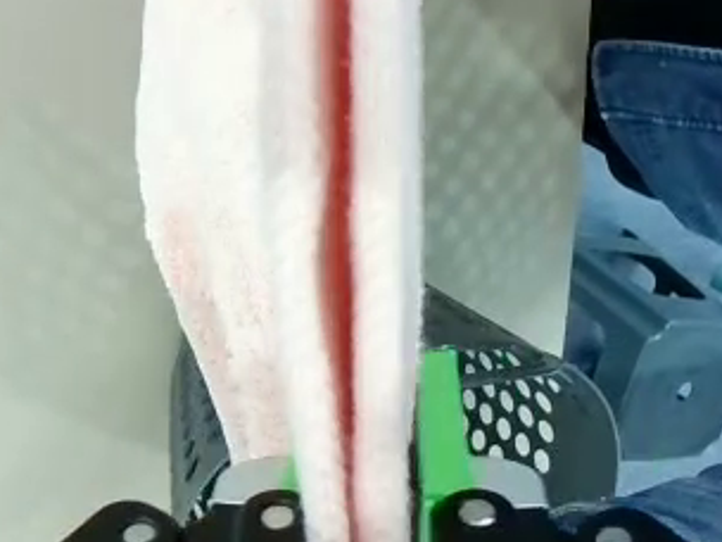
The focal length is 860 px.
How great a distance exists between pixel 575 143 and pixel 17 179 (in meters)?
0.378

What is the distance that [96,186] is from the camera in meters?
0.498

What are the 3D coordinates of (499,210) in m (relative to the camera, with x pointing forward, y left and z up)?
(0.595, -0.097, 0.042)

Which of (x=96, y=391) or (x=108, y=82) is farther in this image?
(x=96, y=391)

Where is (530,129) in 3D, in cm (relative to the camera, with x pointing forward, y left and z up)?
(58.1, -11.8, 9.7)

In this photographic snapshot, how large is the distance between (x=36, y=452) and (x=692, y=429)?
1.208 metres

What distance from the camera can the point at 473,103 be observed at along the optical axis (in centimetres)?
55.9

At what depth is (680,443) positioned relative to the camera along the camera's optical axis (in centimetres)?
143.7

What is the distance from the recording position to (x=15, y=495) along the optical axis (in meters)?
0.553

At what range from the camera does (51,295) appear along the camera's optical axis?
20.19 inches

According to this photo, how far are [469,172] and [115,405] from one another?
28.5cm

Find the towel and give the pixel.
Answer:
(288, 82)

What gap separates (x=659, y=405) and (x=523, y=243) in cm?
89.0

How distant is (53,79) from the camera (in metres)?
0.467

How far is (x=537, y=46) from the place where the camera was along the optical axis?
1.836 ft

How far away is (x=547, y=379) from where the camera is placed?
0.411 m
